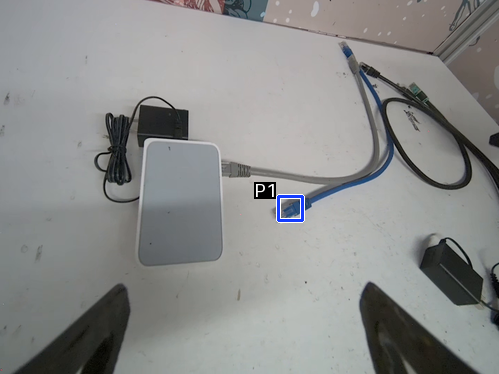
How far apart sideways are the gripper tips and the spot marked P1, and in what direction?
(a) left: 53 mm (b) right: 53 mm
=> b
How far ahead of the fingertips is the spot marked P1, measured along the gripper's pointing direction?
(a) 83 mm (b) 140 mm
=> b
